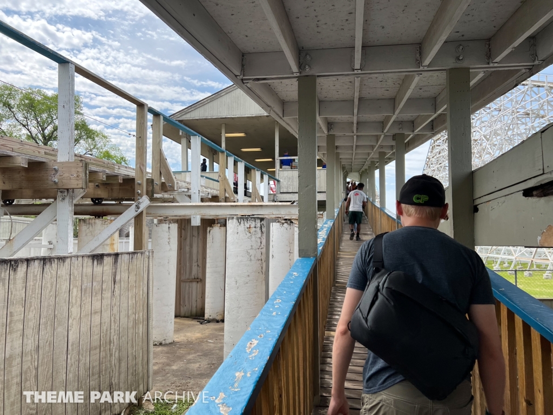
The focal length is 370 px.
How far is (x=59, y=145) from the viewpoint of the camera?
5.09 meters

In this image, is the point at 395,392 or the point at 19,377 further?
the point at 19,377

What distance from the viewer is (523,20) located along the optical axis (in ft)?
10.1

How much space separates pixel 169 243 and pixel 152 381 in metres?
3.50

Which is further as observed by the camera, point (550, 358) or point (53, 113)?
point (53, 113)

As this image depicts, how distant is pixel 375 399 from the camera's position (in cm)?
151

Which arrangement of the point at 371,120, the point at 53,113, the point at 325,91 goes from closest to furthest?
the point at 325,91 → the point at 371,120 → the point at 53,113

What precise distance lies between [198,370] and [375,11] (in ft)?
26.7

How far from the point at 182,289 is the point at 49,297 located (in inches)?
362

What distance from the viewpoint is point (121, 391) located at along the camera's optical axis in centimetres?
601

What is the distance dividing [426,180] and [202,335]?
34.3ft

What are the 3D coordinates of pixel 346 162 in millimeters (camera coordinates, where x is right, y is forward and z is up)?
(3175, 16812, 2031)

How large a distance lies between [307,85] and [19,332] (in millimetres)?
4140

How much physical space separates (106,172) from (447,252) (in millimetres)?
6179

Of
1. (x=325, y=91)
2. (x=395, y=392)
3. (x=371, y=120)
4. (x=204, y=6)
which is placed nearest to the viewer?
(x=395, y=392)

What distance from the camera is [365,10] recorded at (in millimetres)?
3191

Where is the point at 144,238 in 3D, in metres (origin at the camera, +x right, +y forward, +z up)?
(-2.58, 7.30, -0.60)

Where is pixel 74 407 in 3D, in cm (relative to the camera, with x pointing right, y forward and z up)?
(-264, 488, -262)

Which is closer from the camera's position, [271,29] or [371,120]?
[271,29]

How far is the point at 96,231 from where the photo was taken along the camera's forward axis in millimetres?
9430

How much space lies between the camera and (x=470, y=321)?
1556 millimetres

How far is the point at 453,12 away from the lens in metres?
2.78

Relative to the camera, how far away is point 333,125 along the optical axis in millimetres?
8406
